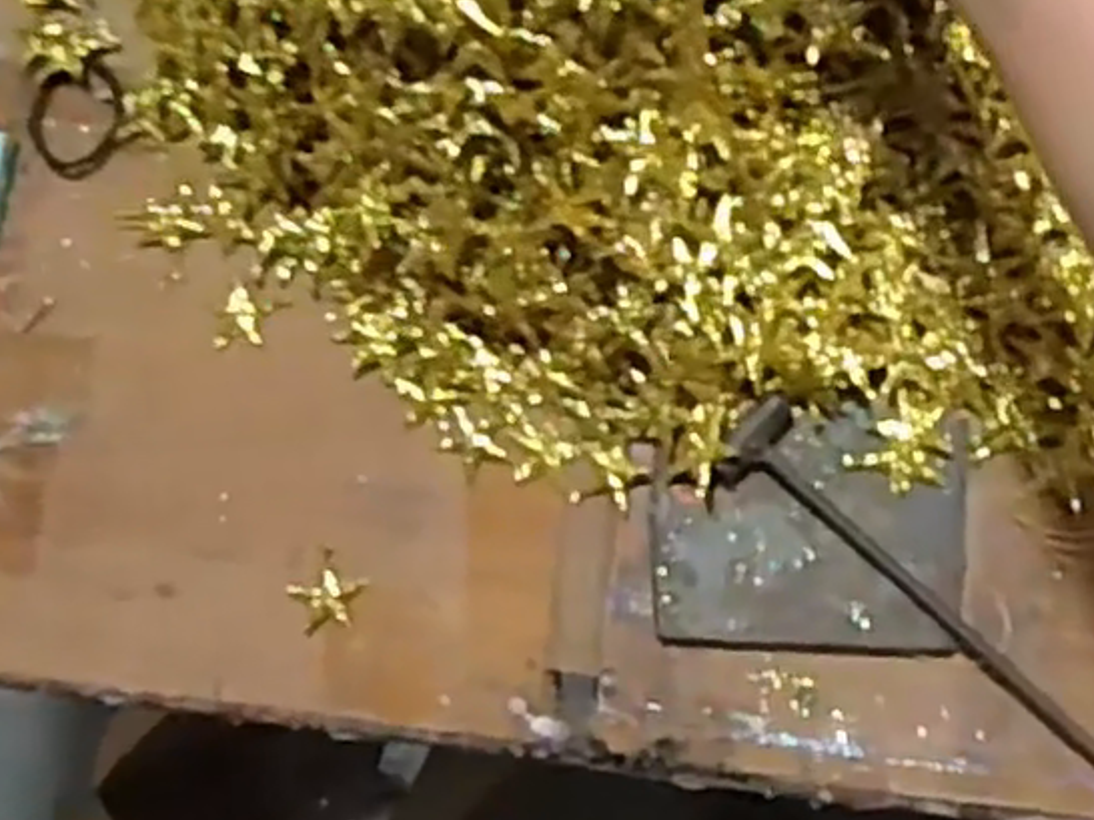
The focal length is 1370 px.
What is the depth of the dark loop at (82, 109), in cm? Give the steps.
Opposite edges: (88, 55), (88, 178)
Real size ≈ 5.8 cm
Apparent size = 178 - 55 = 123 px
Distance from the camera = focal length * real size / apparent size = 1370 * 5.8 / 123 = 64.6 cm
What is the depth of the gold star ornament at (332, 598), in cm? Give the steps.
Opposite edges: (305, 632), (364, 581)
Real size ≈ 3.5 cm
Apparent size = sqrt((364 - 305)^2 + (632 - 581)^2) = 78 px
Distance from the camera = focal length * real size / apparent size = 1370 * 3.5 / 78 = 61.5 cm
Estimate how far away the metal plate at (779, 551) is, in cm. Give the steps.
Opposite edges: (650, 535), (967, 535)
Real size ≈ 13.5 cm
Apparent size = 967 - 650 = 317 px
Distance from the camera = focal length * real size / apparent size = 1370 * 13.5 / 317 = 58.3 cm
